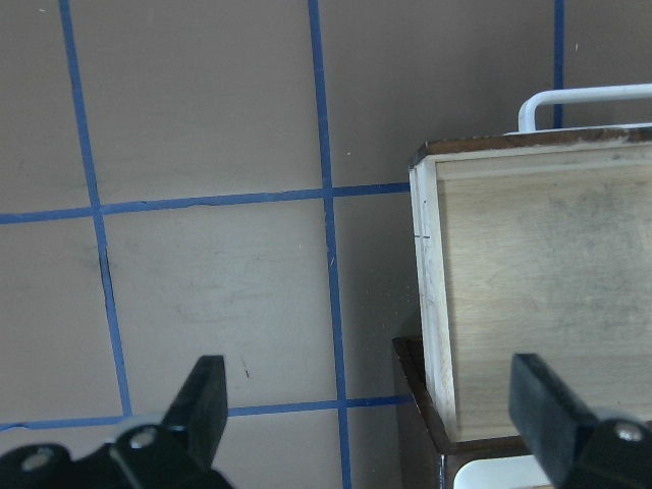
Query: At what distance from the camera does the surface at <196, 266> appear?
Result: About 0.505 m
Query: At what distance from the camera does the surface at <77, 431> appear?
Result: About 0.534 m
Query: At what distance from the camera does the surface at <447, 18> appear?
Result: About 0.468 m
Query: At what distance from the camera does the surface at <355, 282> appear?
Result: About 0.511 m
Query: At what distance from the camera does the surface at <33, 361> appear?
Result: About 0.519 m
Query: At what distance from the camera does the surface at <460, 102> appear?
Result: About 0.482 m
Query: How far is the surface at <196, 266> from the surface at <33, 361>?
Result: About 0.211 m
